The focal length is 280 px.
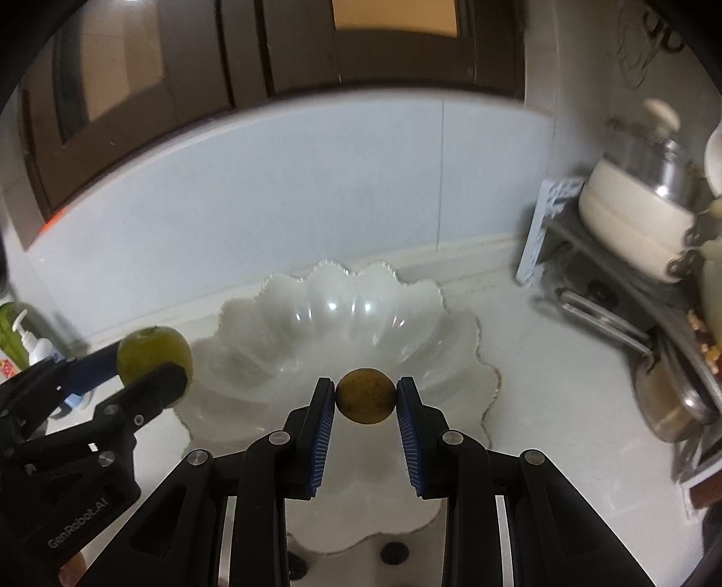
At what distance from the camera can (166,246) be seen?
253mm

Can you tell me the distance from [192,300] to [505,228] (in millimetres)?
451

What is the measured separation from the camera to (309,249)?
315mm

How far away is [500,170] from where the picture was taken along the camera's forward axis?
29.6cm

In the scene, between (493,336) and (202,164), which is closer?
(202,164)

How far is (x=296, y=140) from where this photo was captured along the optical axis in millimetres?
225

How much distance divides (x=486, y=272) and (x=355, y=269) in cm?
20.2

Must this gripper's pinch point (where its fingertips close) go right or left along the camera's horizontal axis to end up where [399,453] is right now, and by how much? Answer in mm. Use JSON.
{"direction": "right", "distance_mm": 29}

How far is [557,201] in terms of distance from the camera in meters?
0.263

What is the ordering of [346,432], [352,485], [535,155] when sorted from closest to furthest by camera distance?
[352,485] → [346,432] → [535,155]

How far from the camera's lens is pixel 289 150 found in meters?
0.230

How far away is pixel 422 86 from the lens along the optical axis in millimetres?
259

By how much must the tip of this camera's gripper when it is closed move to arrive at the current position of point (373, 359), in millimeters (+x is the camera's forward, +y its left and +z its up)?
(168, -8, -17)

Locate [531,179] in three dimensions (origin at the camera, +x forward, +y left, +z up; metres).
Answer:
(0.314, -0.237, 0.186)

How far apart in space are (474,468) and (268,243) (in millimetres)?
296

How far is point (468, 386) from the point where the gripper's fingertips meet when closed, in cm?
12.9

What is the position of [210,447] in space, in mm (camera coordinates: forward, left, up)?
(195, 136, -120)

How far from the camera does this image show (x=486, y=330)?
32.3 cm

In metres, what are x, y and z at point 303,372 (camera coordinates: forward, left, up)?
(0.292, 0.067, -0.067)

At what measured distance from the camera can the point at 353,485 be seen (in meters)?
0.203

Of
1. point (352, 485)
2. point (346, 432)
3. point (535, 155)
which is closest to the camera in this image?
point (352, 485)

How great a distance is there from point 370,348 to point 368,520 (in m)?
0.184

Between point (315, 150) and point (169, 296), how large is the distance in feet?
0.839

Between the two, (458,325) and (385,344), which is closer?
(458,325)

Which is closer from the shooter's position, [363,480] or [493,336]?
[363,480]

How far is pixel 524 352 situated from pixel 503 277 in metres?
0.141

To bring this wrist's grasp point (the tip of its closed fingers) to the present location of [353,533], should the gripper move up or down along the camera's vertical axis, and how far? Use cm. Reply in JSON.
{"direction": "down", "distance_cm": 11.1}
